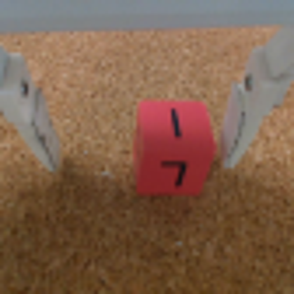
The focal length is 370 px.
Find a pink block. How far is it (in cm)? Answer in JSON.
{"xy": [176, 148], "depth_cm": 16.8}
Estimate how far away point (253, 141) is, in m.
0.225
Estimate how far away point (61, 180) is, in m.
0.190
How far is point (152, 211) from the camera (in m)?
0.184
